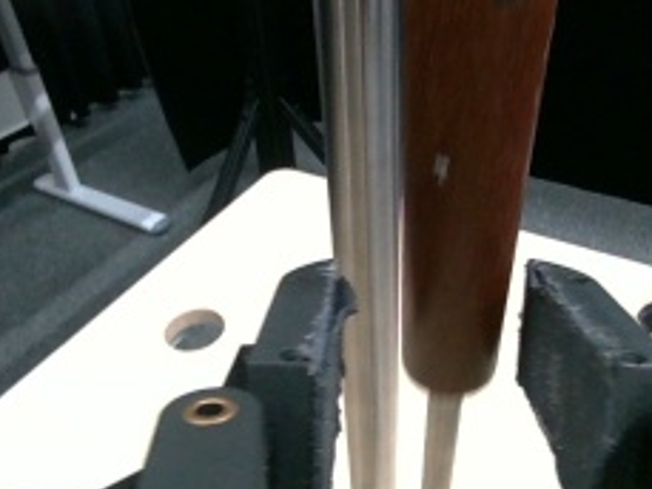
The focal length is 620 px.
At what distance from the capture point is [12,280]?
65.54 inches

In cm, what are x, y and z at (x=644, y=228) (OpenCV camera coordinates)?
(81.0, -4.0, 150.4)

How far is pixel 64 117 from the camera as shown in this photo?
2343 mm

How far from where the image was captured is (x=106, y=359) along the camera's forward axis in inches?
19.66

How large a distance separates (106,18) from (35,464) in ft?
7.41

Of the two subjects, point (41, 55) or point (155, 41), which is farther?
point (41, 55)

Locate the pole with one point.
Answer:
(357, 217)

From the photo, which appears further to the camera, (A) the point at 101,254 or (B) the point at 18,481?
(A) the point at 101,254

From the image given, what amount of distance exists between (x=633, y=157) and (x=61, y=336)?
4.711ft

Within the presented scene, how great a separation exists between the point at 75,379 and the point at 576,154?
138.2 centimetres

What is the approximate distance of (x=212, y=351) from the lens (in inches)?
19.62

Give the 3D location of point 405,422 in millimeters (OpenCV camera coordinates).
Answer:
(57, 127, 432)

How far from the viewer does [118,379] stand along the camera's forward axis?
481 millimetres

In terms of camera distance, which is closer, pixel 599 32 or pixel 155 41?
pixel 599 32

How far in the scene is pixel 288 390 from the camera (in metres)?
0.07

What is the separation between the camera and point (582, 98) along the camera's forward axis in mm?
1452

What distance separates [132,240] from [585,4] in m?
1.30

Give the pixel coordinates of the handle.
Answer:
(479,146)

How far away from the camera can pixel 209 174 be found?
202.0cm
